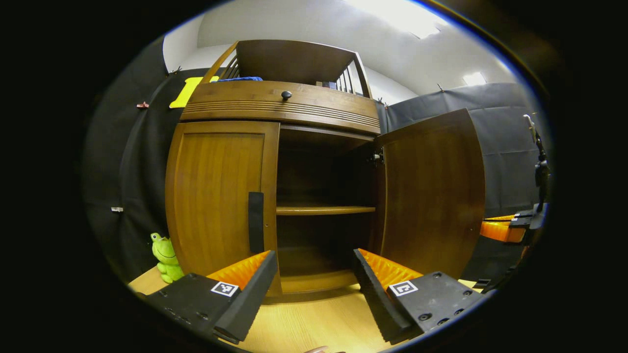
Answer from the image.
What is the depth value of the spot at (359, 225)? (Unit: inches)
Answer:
19.5in
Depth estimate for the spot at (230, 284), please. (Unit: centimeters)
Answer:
7.2cm
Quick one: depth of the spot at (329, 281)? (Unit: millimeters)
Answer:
419mm
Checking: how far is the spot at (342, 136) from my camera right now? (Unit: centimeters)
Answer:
41.5cm
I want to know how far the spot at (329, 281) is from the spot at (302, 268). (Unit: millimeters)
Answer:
131mm
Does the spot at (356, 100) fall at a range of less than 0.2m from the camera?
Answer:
nope
